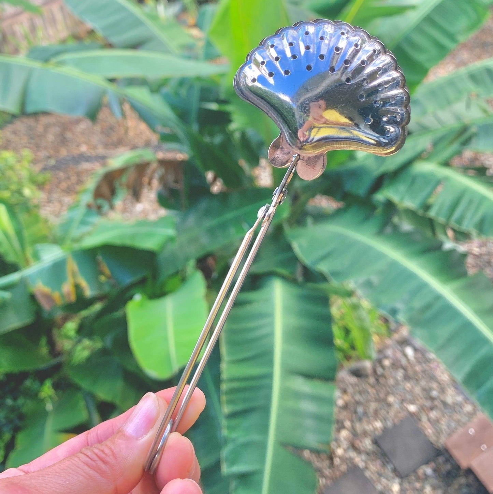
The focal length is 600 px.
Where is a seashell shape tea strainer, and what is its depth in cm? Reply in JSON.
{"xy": [312, 123], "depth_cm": 17.6}
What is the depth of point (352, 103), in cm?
17.5
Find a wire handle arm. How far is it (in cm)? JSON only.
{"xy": [212, 317], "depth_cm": 18.2}
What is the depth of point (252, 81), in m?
0.176
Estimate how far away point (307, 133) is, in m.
0.177
